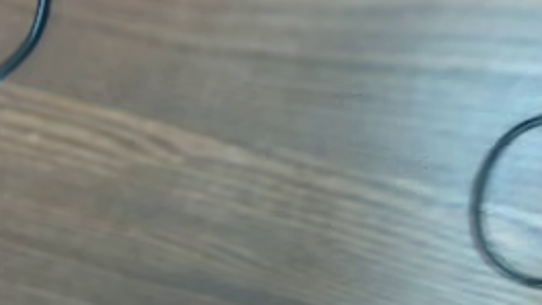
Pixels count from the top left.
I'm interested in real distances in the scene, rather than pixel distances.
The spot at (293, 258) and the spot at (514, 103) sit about 14 cm from each other.
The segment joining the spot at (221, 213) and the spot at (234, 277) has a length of 3 cm.
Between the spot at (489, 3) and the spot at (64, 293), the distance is 26 cm.
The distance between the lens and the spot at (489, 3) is 33 cm.
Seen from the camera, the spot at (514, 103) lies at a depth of 32 cm.
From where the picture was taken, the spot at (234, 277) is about 34 cm away.
